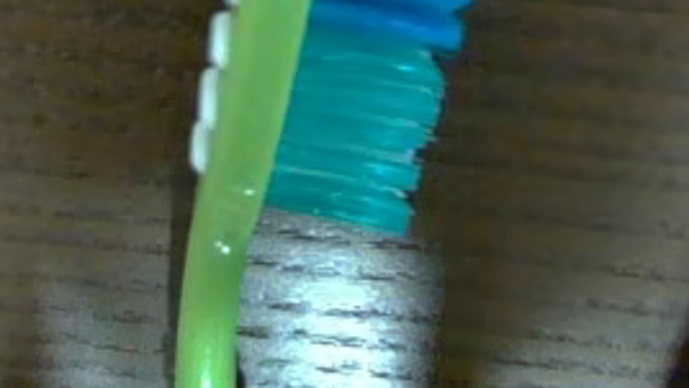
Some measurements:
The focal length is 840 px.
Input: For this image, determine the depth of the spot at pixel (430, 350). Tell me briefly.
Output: The spot at pixel (430, 350) is at a depth of 3.5 in.
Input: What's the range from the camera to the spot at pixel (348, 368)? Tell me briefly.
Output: From the lens, the spot at pixel (348, 368) is about 3.6 in away.
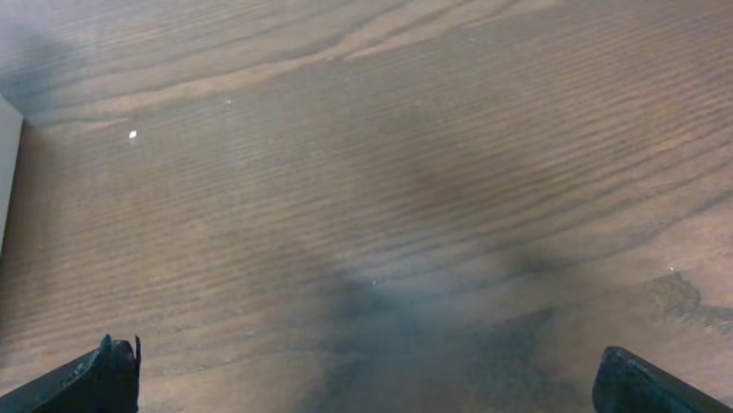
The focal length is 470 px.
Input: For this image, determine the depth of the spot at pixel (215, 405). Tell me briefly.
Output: The spot at pixel (215, 405) is at a depth of 7.4 in.
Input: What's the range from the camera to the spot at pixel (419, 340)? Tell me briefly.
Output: From the lens, the spot at pixel (419, 340) is about 7.5 in away.
